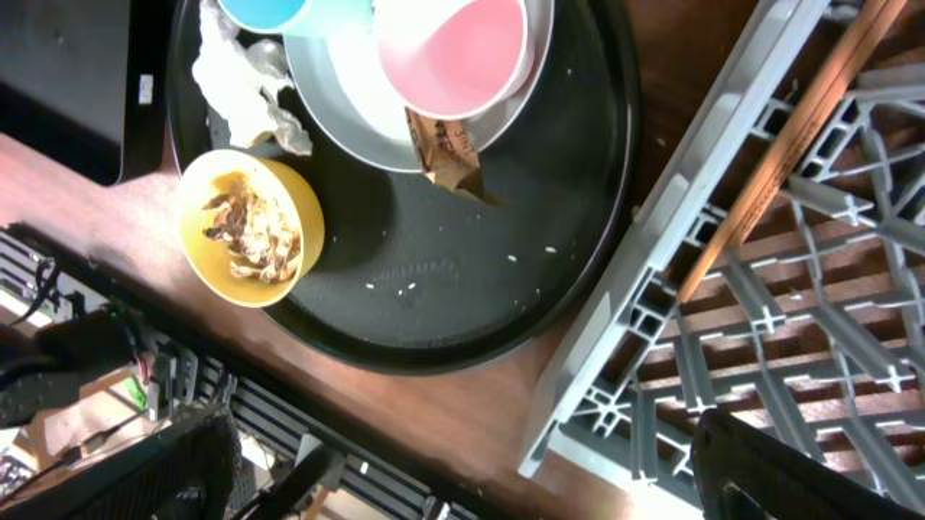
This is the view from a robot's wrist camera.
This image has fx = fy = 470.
The grey plate at [351, 100] lies to the gripper's left.
The alignment correction needed for the light-blue cup at [310, 20] in the gripper's own frame is 3.3 inches left and 3.3 inches up.
In my own camera frame, to point at the grey plate at [351, 100] I have to go up.
The depth at the light-blue cup at [310, 20] is 10.0 inches.
